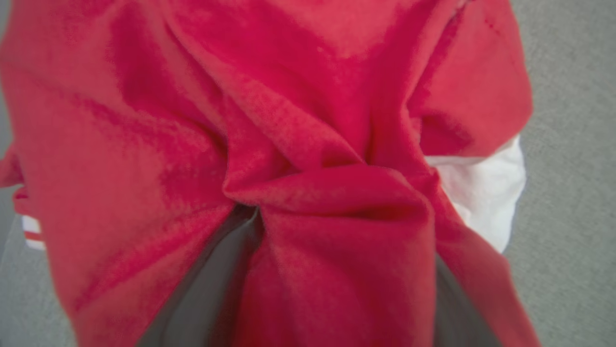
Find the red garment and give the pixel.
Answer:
(308,144)

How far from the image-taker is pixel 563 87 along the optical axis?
92 mm

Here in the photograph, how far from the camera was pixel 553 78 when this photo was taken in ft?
0.308

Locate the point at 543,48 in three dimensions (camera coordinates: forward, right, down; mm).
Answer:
(96, 102, -51)

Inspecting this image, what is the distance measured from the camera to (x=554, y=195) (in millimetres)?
92

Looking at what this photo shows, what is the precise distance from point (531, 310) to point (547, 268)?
0.063 ft

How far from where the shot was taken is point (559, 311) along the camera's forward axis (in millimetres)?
93

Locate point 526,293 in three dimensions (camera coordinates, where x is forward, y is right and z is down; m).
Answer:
(0.094, 0.092, 0.053)

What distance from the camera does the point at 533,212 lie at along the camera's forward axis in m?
0.093

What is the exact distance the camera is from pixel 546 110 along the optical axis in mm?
95

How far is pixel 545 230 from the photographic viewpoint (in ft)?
0.302

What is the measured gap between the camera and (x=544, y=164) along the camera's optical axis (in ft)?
0.304
